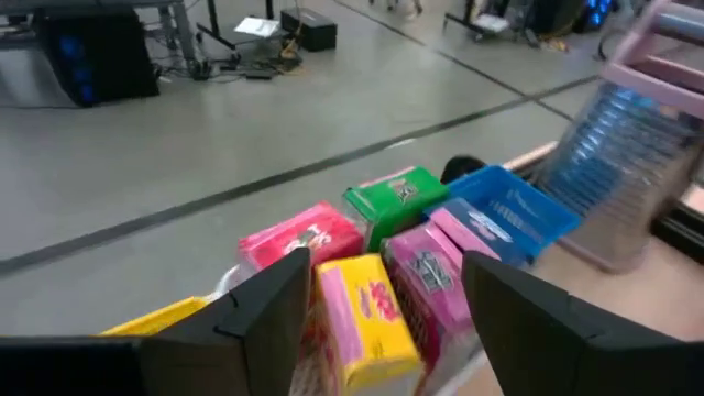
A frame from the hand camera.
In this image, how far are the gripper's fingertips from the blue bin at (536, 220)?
13.5 inches
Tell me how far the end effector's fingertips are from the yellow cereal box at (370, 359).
2.8 inches
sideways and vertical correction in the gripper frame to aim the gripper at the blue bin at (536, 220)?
right by 7.5 inches, down by 3.9 inches
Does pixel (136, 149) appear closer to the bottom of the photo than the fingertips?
no
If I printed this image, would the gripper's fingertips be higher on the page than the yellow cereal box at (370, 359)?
yes
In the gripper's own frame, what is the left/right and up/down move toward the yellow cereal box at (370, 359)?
left by 0.1 inches, down by 2.6 inches
